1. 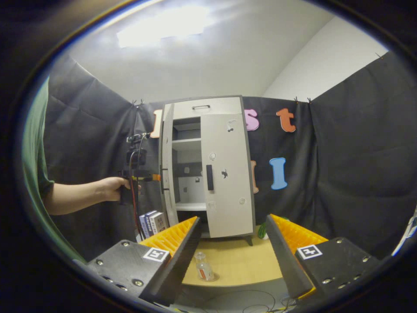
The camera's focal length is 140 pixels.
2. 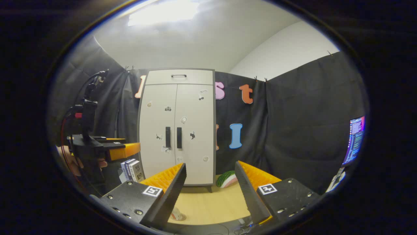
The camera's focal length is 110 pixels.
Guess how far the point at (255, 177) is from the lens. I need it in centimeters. 9.7 cm
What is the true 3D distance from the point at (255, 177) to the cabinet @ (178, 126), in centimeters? 59.6 cm
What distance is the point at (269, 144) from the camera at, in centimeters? 108.9 cm
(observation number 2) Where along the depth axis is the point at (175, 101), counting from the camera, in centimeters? 64.9 cm
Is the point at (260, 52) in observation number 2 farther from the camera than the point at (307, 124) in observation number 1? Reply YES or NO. YES
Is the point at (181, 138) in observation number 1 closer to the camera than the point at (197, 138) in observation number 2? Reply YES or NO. NO
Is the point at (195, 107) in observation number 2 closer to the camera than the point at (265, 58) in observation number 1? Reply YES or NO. YES
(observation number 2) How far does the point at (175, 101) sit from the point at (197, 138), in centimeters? 30.8 cm
